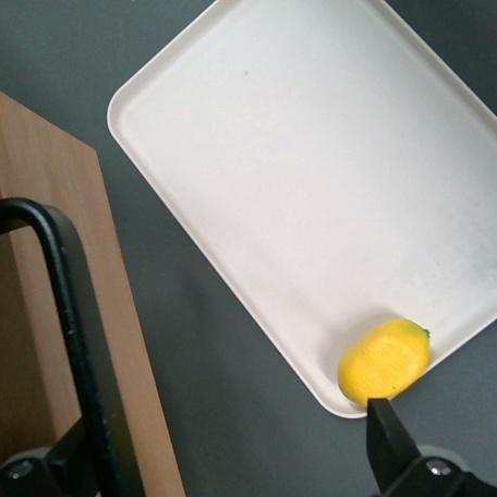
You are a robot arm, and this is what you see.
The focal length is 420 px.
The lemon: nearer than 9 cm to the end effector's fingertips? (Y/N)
N

